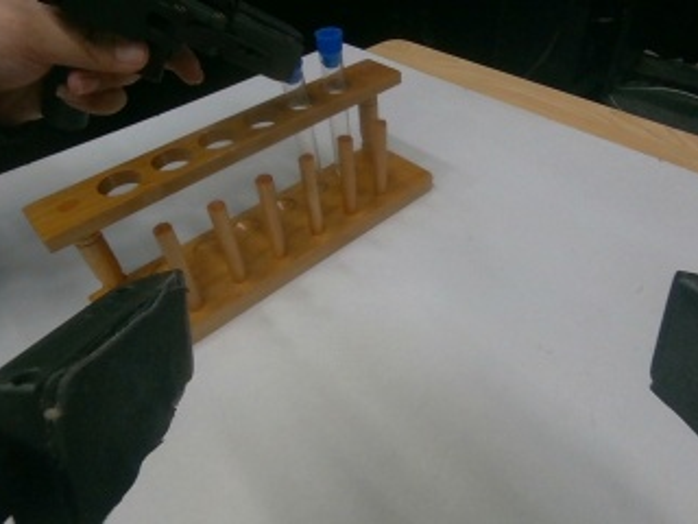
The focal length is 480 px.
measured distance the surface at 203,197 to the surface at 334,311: 16.4 cm.
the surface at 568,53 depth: 142.7 cm.
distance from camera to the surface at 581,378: 24.1 cm.
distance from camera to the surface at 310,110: 29.5 cm.
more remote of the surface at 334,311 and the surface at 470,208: The surface at 470,208.
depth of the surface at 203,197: 38.4 cm.
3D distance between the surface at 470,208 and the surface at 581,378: 15.0 cm.
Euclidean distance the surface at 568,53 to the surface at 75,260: 153.3 cm.
